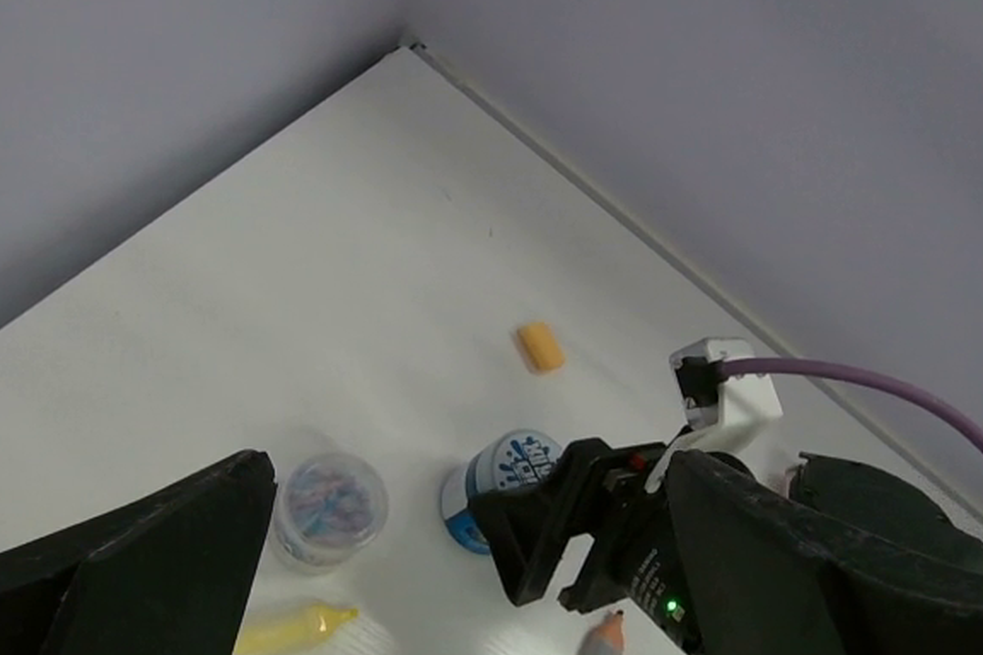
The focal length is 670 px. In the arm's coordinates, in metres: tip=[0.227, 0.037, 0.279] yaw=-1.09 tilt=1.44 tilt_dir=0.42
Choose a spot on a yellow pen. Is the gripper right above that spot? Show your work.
Yellow pen: pixel (294, 630)
Spot straight below the gripper: (265, 650)
Error right in the picture ≈ 0.014 m
Error up in the picture ≈ 0.011 m
Picture right, in the arm's axes = (cos(yaw), sin(yaw)) = (cos(-1.09), sin(-1.09)) = (0.462, -0.887)
Picture up, in the arm's axes = (-sin(yaw), cos(yaw)) = (0.887, 0.462)
Move = error right × picture right + error up × picture up = 0.014 × (0.462, -0.887) + 0.011 × (0.887, 0.462) = (0.016, -0.007) m
New position = tip + move = (0.227, 0.037) + (0.016, -0.007) = (0.243, 0.030) m
Length of the move = √(0.016² + (-0.007)²) = 0.017 m
Lined up (within 0.02 m)? 0.017 < 0.02, so yes
